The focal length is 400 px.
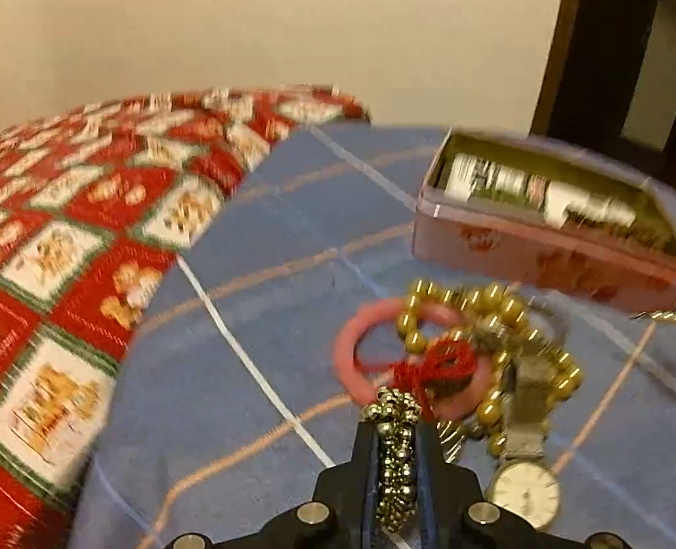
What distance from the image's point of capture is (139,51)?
4.710 ft

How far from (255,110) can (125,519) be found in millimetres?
473

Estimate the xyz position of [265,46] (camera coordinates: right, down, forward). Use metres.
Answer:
(-0.301, -0.880, 1.366)

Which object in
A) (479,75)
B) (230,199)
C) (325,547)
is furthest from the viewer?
(479,75)

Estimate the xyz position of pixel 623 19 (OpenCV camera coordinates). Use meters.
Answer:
(1.894, -1.950, 1.916)

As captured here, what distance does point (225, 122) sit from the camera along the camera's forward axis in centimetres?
44.1

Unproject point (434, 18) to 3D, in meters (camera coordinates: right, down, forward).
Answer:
(0.292, -0.905, 1.171)

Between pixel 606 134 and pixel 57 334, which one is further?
pixel 606 134

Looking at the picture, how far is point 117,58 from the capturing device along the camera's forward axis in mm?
1464

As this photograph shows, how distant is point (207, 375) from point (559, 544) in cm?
15.4

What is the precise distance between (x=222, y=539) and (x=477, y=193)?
0.949 ft

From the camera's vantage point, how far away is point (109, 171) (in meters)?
0.363

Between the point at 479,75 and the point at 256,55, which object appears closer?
the point at 479,75

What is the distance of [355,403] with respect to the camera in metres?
0.167

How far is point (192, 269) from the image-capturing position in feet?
0.757

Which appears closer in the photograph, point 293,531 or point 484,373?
point 293,531

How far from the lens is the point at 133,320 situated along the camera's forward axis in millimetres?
228

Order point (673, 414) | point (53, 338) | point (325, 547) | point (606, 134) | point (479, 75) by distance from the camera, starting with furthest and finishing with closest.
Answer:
1. point (606, 134)
2. point (479, 75)
3. point (53, 338)
4. point (673, 414)
5. point (325, 547)

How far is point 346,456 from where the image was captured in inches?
5.67

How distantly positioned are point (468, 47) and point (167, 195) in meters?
1.280

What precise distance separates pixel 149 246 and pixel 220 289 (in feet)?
0.340

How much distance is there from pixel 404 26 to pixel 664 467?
145.8cm

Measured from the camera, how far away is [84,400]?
7.22 inches
